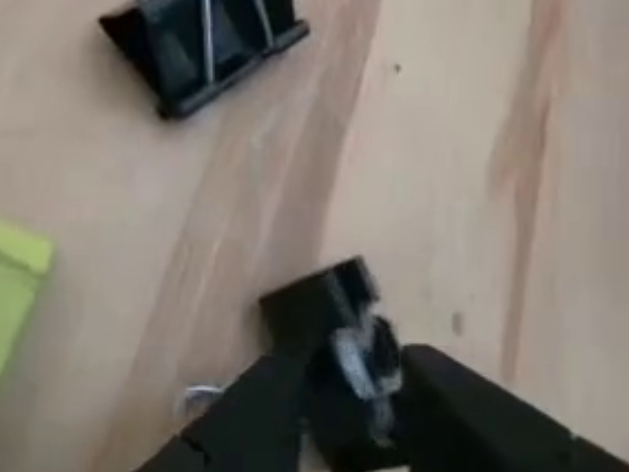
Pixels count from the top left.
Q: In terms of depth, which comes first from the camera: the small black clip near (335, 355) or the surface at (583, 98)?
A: The small black clip near (335, 355).
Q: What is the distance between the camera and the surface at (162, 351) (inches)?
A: 4.3 in.
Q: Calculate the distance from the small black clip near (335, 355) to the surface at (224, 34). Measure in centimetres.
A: 5.7 cm.
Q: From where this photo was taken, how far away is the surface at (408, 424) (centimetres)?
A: 9.7 cm.
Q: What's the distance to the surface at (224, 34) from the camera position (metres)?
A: 0.122 m.
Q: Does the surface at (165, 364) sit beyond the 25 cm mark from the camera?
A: No.
